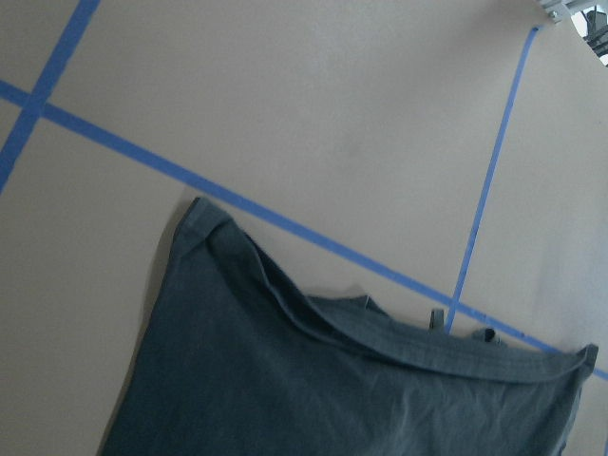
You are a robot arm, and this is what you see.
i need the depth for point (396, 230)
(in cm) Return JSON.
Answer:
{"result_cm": 41.6}
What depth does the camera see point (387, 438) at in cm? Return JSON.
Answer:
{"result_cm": 40.8}
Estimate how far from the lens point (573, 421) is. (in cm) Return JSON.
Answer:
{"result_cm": 56.6}
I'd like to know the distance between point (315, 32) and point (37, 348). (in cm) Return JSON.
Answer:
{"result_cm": 30.8}
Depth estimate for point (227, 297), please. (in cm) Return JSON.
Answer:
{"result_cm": 32.6}
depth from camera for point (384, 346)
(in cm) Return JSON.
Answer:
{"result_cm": 39.1}
